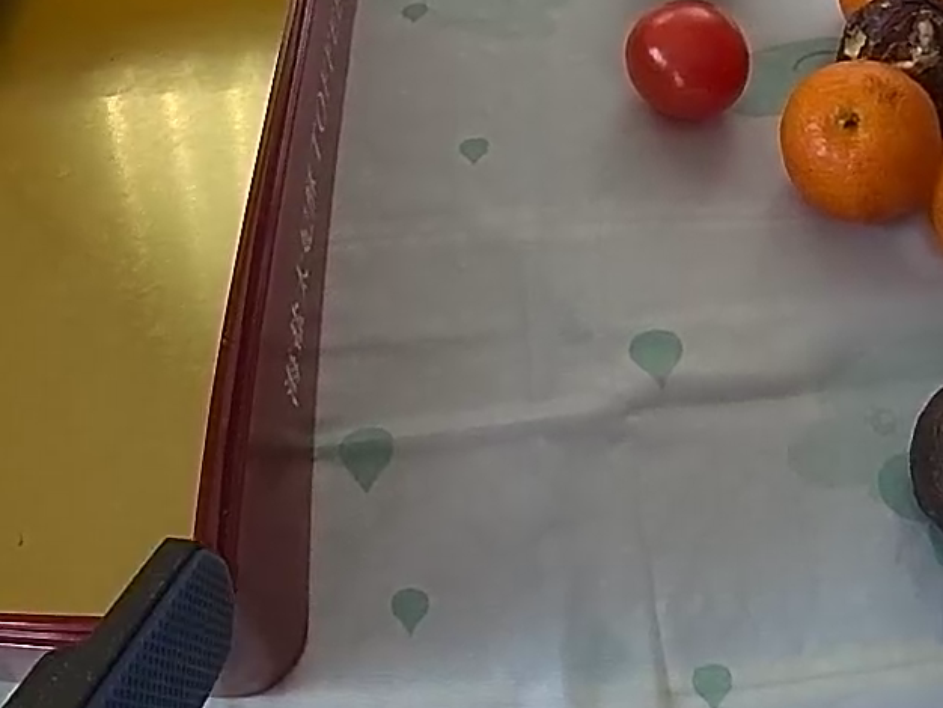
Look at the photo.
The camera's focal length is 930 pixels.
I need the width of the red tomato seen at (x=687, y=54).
The span of the red tomato seen at (x=687, y=54) from edge to edge is 0.031 m.
